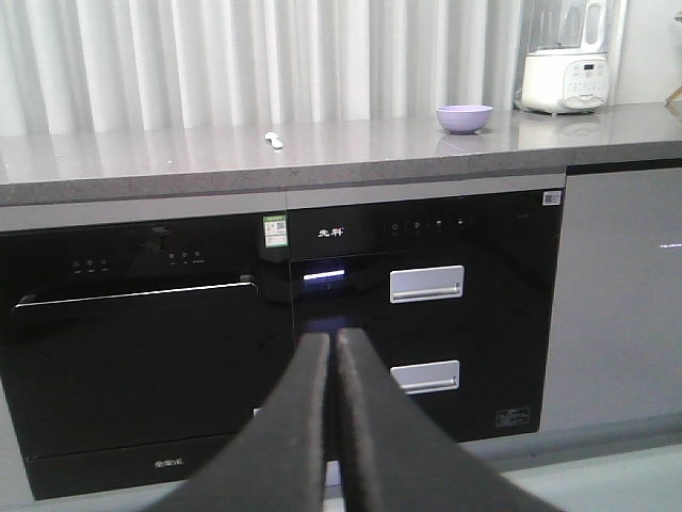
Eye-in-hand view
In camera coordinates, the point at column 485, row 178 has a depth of 109.0 cm.
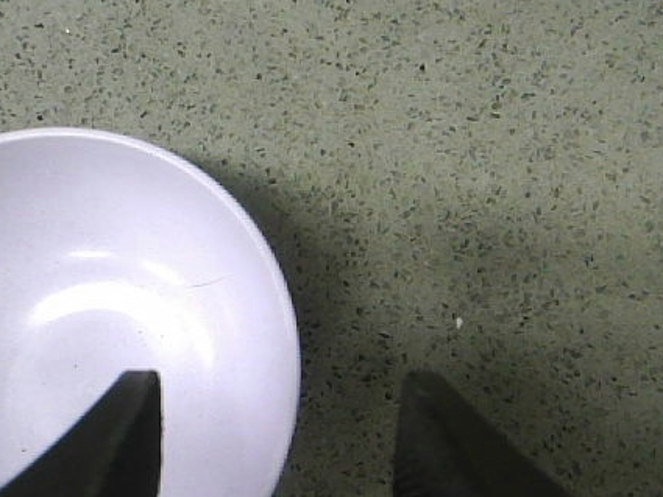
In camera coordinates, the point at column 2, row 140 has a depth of 21.0 cm.
